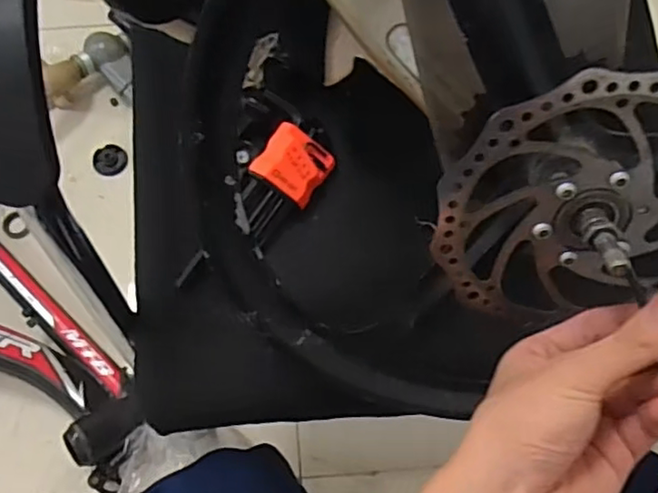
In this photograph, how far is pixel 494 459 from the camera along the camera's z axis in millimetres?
275

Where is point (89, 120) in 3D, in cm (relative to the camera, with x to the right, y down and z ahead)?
(-41.1, -21.7, 107.2)

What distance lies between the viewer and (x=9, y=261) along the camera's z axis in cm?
91.4

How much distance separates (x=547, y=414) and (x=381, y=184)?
285 millimetres

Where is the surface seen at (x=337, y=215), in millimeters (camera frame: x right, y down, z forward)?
(6, -26, 518)

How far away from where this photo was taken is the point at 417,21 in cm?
40.5

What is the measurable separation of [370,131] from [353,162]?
30 millimetres

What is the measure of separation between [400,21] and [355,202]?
6.20 inches

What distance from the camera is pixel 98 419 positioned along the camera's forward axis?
81.1 centimetres

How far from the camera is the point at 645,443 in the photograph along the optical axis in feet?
0.961

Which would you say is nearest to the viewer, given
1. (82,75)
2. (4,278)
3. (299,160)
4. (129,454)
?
(299,160)

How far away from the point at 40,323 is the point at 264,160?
0.540 m

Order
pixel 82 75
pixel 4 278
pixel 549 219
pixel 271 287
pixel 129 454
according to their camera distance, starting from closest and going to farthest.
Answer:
pixel 549 219, pixel 271 287, pixel 129 454, pixel 4 278, pixel 82 75

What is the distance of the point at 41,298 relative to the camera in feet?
2.904

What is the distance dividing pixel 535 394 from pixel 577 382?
0.018 meters

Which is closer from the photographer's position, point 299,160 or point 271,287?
point 271,287

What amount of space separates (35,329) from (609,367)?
0.807m

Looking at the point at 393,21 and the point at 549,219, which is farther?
the point at 393,21

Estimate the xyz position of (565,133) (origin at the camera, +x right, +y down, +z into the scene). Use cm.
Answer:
(12.6, -6.0, 34.3)

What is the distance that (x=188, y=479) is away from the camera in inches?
13.71

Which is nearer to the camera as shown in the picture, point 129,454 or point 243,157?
point 243,157

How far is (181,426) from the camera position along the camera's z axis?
0.514 m

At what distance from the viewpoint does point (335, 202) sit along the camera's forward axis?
0.523m
